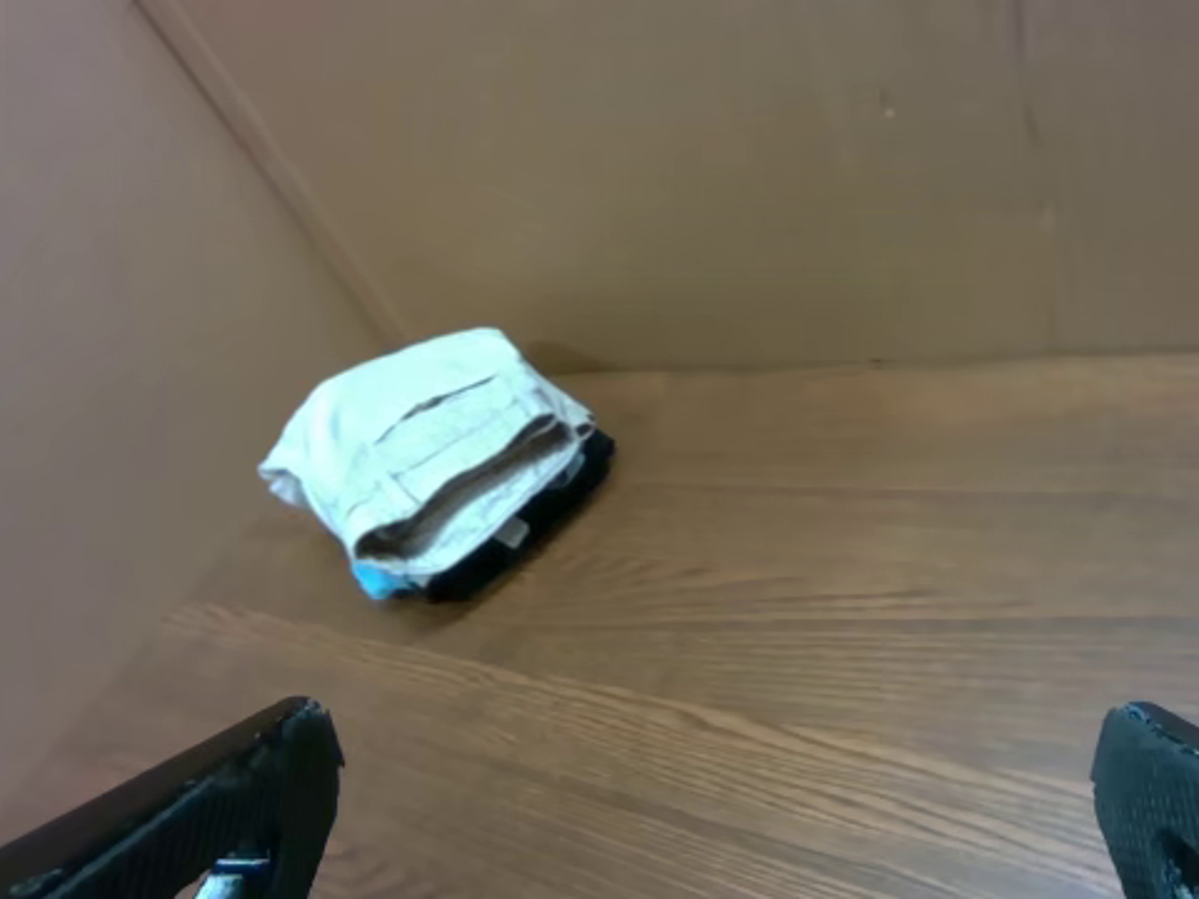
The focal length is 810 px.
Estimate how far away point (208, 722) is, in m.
0.769
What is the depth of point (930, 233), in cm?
67.0
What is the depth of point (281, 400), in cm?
104.7
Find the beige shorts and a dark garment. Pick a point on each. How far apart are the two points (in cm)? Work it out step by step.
Beige shorts: pixel (428, 435), depth ≈ 73.3 cm
Dark garment: pixel (538, 523), depth ≈ 77.7 cm
Offset across the image ≈ 12.3 cm
Depth offset = 77.7 - 73.3 = 4.4 cm
Straight-line distance = sqrt(offset across the image^2 + depth offset^2) = sqrt(12.3^2 + 4.4^2) = 13.1 cm
